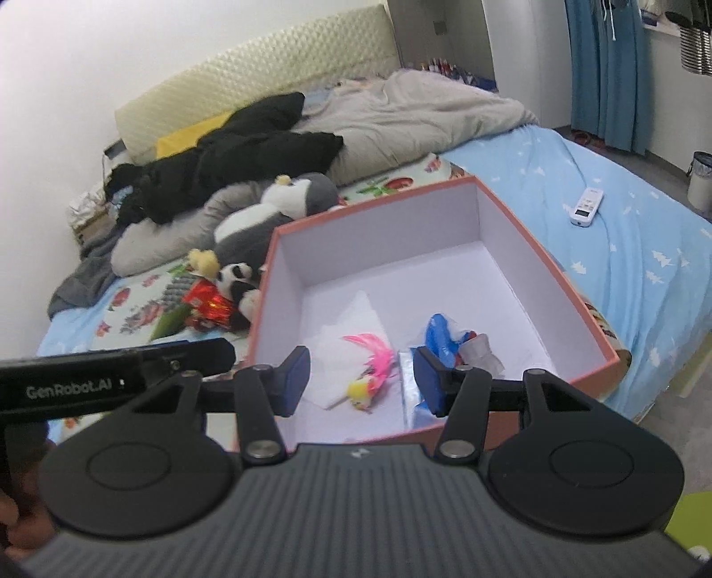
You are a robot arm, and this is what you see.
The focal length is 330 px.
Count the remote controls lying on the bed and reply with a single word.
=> One
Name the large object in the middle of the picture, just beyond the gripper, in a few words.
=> an open pink box
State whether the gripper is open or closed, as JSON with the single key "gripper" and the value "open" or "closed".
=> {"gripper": "open"}
Is the box near x=445, y=190 at a shallower depth than the surface at x=594, y=62? True or false?
=> true
